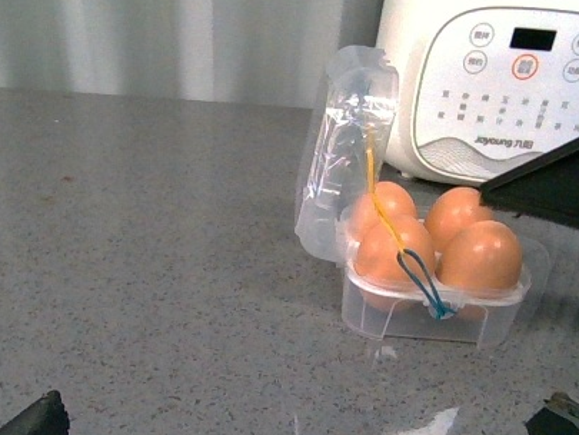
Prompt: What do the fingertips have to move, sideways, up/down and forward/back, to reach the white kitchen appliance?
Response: Right 0.191 m, up 0.022 m, forward 0.396 m.

